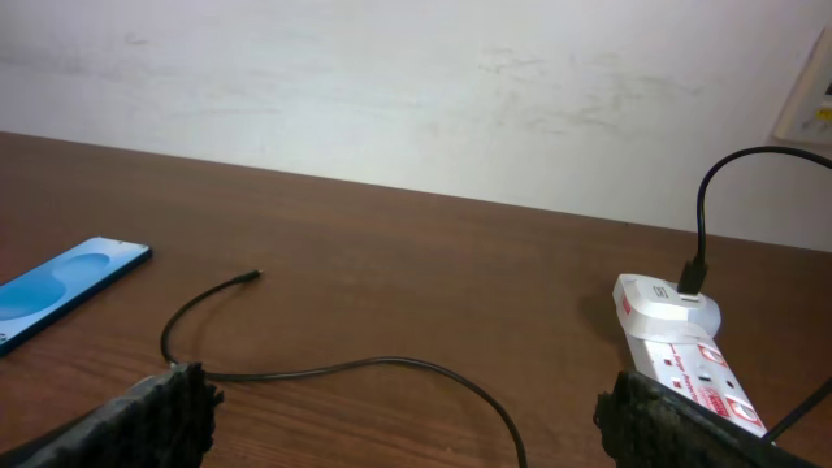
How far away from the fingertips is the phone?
Roughly 0.418 m.
